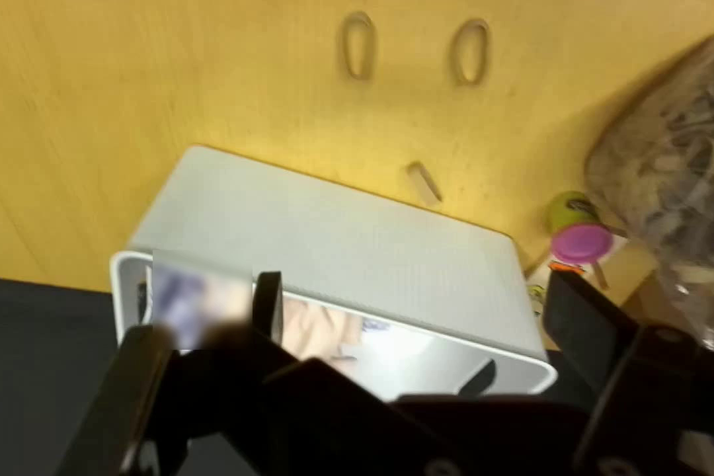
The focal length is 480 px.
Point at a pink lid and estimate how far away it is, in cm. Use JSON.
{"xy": [582, 243], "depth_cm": 44.8}
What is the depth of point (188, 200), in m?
0.43
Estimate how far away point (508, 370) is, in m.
0.47
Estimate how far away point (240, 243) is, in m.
0.41
